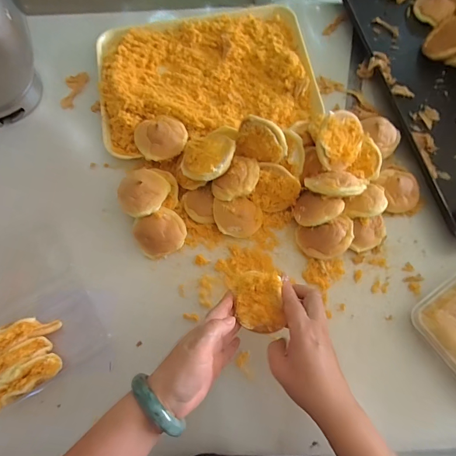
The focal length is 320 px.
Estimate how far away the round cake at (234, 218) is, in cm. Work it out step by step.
Opposite edges: (213, 218), (262, 218)
True size ~ 7.7 cm
Size in pixels = 262 - 213 = 49 px
Distance = focal length * true size / size in pixels = 320 * 7.7 / 49 = 50.3 cm
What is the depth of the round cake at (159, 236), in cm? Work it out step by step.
Opposite edges: (138, 244), (184, 222)
True size ~ 7.9 cm
Size in pixels = sqrt((184 - 138)**2 + (244 - 222)**2) = 51 px
Distance = focal length * true size / size in pixels = 320 * 7.9 / 51 = 49.6 cm
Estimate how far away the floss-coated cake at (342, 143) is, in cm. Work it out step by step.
Opposite edges: (338, 110), (338, 170)
True size ~ 9.0 cm
Size in pixels = 170 - 110 = 60 px
Distance = focal length * true size / size in pixels = 320 * 9.0 / 60 = 48.0 cm
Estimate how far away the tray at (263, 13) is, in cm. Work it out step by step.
Opposite edges: (100, 101), (308, 50)
True size ~ 38.4 cm
Size in pixels = sqrt((308 - 100)**2 + (101 - 50)**2) = 214 px
Distance = focal length * true size / size in pixels = 320 * 38.4 / 214 = 57.4 cm
